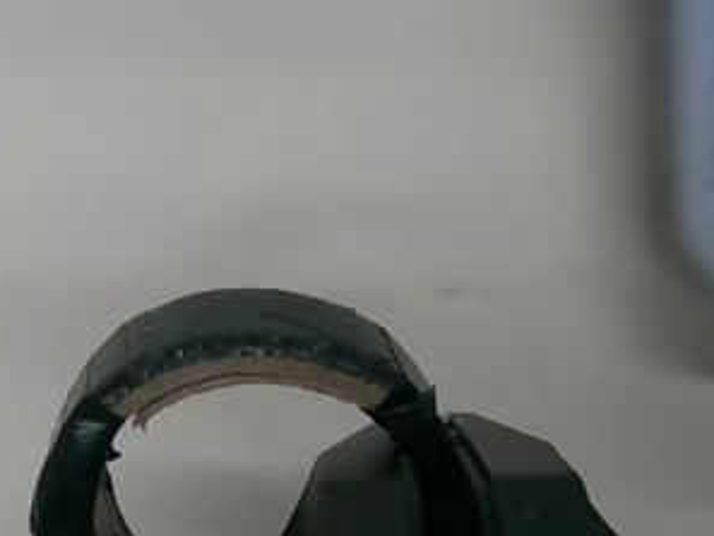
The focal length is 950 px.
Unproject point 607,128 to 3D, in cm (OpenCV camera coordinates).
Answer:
(4.0, -2.2, 15.3)

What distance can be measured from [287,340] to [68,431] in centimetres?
2.1

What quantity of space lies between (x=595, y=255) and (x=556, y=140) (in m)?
0.02

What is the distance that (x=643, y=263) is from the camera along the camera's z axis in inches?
5.81

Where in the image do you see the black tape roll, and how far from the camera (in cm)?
(222, 335), 8.1 cm

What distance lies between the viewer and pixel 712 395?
141mm

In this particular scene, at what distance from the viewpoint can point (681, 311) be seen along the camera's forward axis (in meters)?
0.14

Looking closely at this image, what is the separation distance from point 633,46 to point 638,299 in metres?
0.04

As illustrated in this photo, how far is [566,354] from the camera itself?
14.6 cm

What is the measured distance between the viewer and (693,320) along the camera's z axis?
0.473 feet

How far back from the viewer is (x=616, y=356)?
0.475 feet

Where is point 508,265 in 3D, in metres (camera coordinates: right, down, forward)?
(0.024, 0.000, 0.151)

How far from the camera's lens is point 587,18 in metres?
0.16

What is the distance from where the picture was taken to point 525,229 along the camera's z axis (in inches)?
5.99
